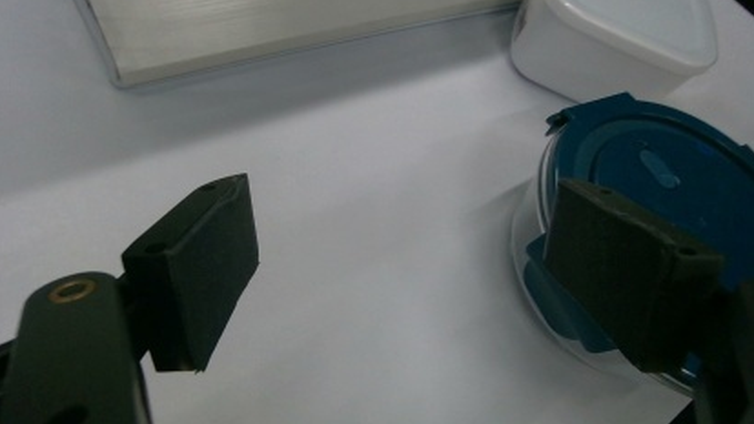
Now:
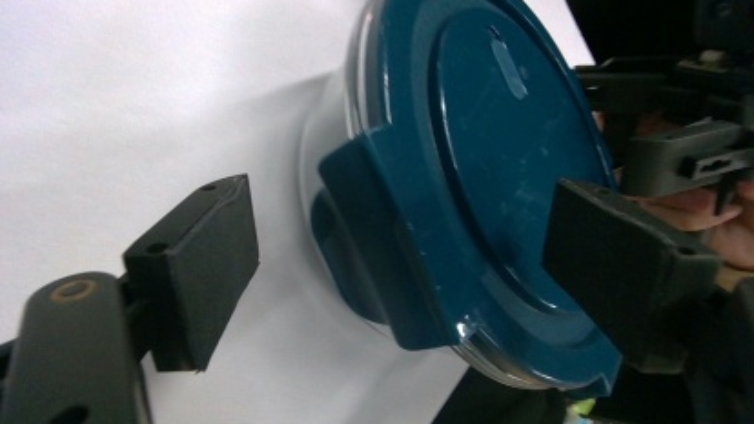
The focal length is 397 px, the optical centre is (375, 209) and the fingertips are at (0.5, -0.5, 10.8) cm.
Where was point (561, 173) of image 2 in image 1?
[721, 240]
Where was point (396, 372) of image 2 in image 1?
[604, 396]
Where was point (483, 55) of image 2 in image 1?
[631, 163]
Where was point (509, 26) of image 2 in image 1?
[669, 137]
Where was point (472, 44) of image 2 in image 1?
[622, 157]
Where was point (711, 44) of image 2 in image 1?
out of view
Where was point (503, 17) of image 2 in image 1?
[665, 131]
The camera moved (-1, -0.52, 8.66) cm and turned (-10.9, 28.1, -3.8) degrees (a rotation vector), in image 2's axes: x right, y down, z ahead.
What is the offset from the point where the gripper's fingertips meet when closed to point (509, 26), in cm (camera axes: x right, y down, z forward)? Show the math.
Same point in image 1: (669, 137)
Lens distortion: small
With the camera's turn undone = (669, 137) rotated by (10.9, -28.1, 3.8) degrees = (445, 88)
Parallax in x = 445 - 509 = -64 px
Pixels from centre = 445 - 375 = 70 px
Depth = (focal length * move right - pixels from centre * move ahead) / parallax = (397 * (-1) - 70 * 8.66) / (-64) = (-397 - 606.2) / (-64) = -1003.2 / (-64) = 15.7 cm
Right of the camera = (x - centre x) * depth / focal length = (509 - 375) * 15.7 / 397 = 5.3 cm
Down from the camera = (y - centre y) * depth / focal length = (26 - 209) * 15.7 / 397 = -7.2 cm
From the fingertips = (right, down, depth) - fingertips = (5.3, -7.2, 15.7) - (0.5, -0.5, 10.8) = (4.8, -6.7, 4.9) cm
If I closed now, would that point be between the fingertips? no
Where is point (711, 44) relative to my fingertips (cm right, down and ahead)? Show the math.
Same point in image 1: out of view, so can't triangulate
Depth by eye ~ 20.7 cm
Right of the camera ~ 17.7 cm
Down from the camera ~ -8.7 cm
From the fingertips = (right, down, depth) - fingertips = (17.7, -8.7, 20.7) - (0.5, -0.5, 10.8) = (17.2, -8.2, 9.9) cm
If I closed now, would that point be between the fingertips? no
